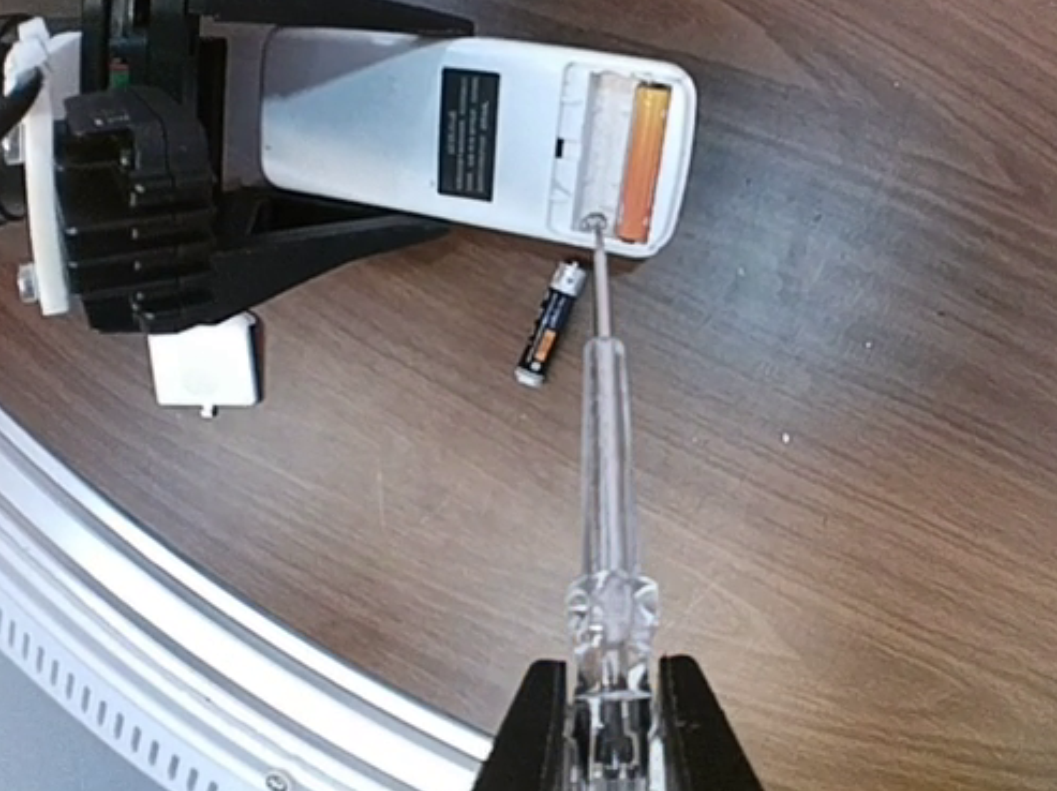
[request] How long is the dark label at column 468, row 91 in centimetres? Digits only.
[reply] 3.5
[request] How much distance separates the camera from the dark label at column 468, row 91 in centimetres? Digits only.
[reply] 18.9
